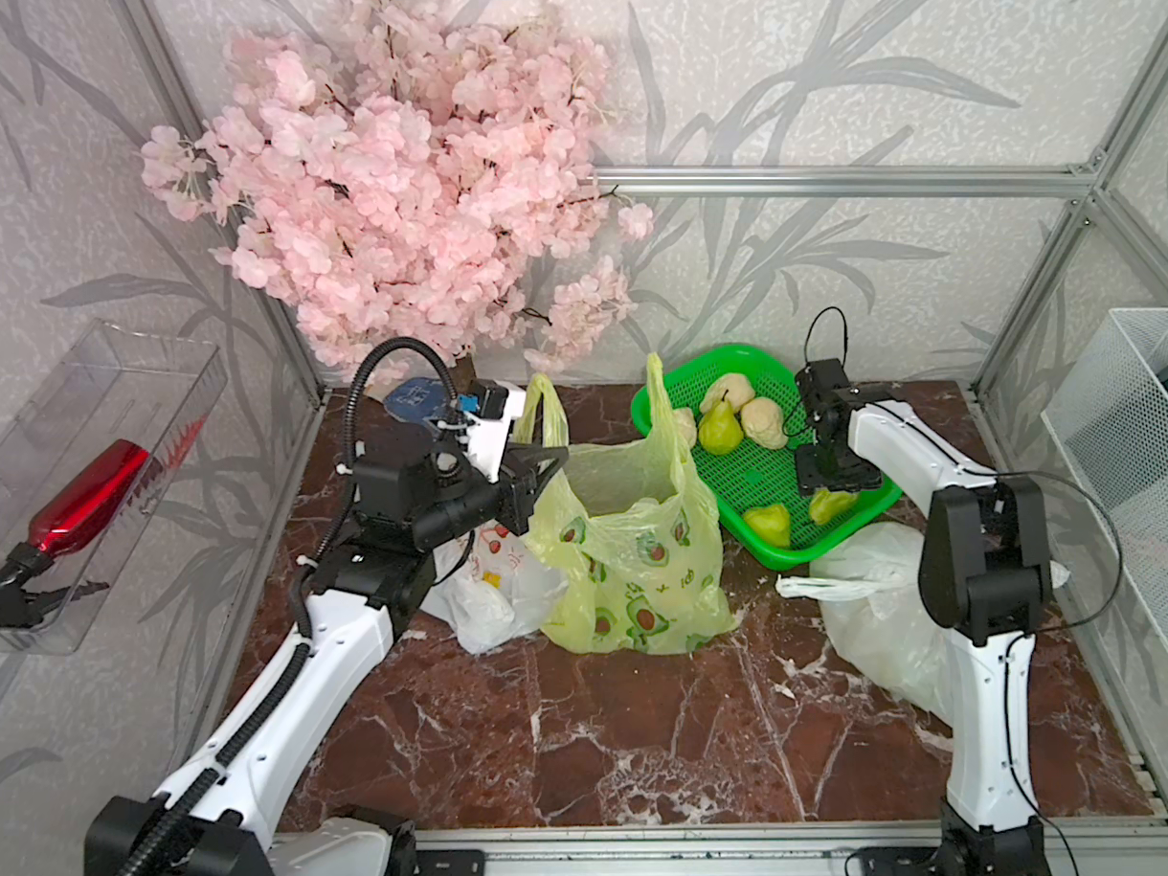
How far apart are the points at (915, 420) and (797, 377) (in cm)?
20.8
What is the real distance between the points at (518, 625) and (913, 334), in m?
0.816
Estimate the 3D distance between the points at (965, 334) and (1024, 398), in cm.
14.3
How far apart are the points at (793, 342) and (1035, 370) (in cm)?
38.9
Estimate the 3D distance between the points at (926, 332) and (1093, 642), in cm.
53.5
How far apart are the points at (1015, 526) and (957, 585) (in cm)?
7.3
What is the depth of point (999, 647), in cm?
61.8
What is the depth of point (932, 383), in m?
1.253
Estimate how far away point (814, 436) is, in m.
0.831
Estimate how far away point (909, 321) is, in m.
1.187
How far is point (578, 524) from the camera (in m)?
0.752
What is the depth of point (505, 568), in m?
0.969
